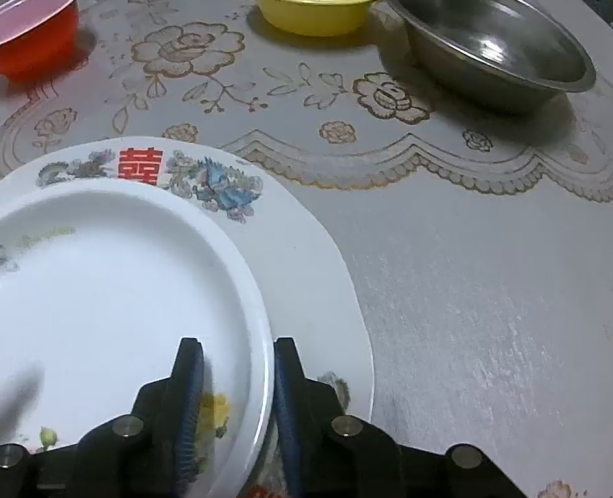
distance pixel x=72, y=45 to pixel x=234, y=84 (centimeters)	16.3
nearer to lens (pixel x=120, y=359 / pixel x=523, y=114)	pixel x=120, y=359
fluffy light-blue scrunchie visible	no
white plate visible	yes
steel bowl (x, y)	x=491, y=36
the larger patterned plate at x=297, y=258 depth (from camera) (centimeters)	13.9
